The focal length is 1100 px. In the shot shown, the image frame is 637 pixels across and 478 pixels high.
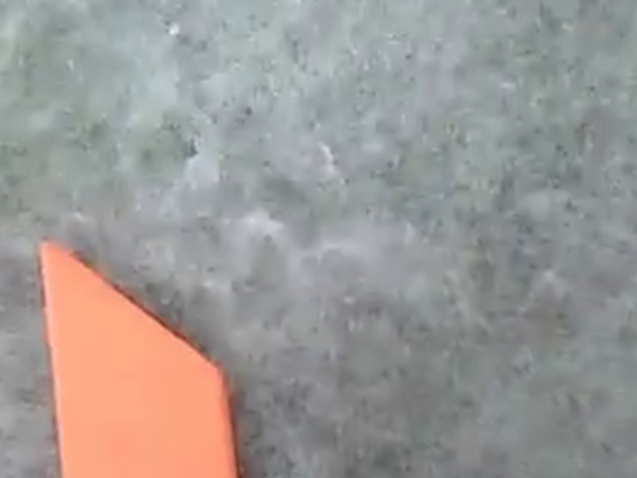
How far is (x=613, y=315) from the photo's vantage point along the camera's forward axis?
182 mm

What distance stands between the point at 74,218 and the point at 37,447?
38 mm

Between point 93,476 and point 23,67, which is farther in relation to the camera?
point 23,67

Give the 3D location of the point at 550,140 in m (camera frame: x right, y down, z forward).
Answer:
(0.040, -0.017, 0.190)

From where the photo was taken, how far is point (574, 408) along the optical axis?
0.177m

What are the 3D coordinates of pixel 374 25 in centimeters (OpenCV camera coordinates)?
(1.0, -3.7, 19.5)

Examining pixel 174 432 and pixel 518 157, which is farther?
pixel 518 157

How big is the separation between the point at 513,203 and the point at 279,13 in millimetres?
52

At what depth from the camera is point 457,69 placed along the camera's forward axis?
0.193 meters

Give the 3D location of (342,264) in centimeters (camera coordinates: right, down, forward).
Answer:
(0.4, 0.4, 18.3)

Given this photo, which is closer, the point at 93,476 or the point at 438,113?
the point at 93,476

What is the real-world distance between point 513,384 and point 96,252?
2.83 inches

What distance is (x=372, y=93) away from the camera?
7.55 inches

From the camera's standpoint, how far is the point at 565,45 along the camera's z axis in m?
0.195

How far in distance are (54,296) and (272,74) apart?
0.053 meters

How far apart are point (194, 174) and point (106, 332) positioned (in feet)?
0.105

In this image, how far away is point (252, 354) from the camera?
0.179m

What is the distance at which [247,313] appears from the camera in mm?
181

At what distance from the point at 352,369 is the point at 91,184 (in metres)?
0.053

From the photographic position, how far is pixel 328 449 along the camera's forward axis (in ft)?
0.575

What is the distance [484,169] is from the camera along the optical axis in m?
0.189
